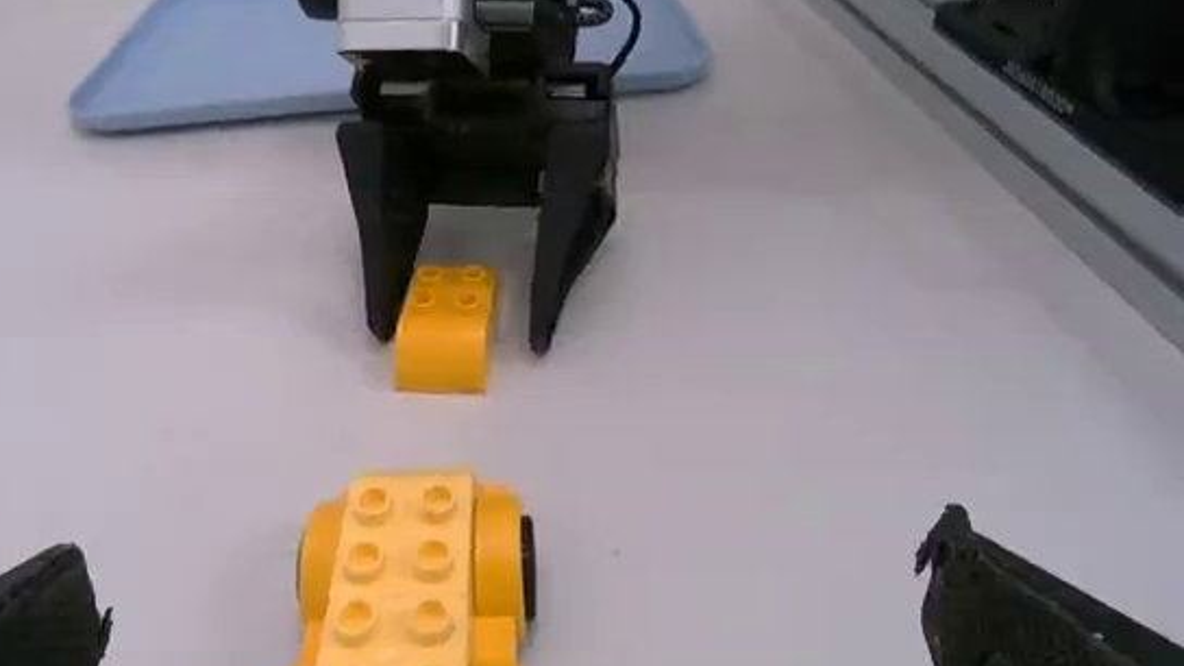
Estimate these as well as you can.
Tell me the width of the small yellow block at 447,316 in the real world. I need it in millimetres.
Around 32 millimetres, I'd say.

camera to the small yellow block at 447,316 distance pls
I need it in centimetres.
About 29.8 centimetres.

